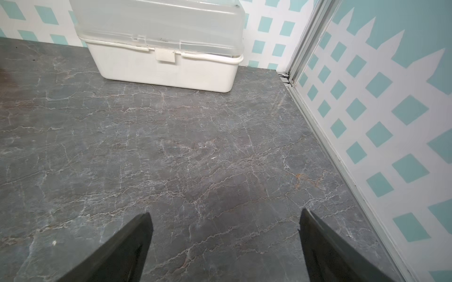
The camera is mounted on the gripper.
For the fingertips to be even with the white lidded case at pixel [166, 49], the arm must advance 23 centimeters.
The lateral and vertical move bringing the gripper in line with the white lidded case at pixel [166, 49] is 9 centimeters to the left and 9 centimeters up.
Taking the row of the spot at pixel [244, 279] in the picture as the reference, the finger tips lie above it.
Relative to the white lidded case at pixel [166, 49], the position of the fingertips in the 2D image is lower.
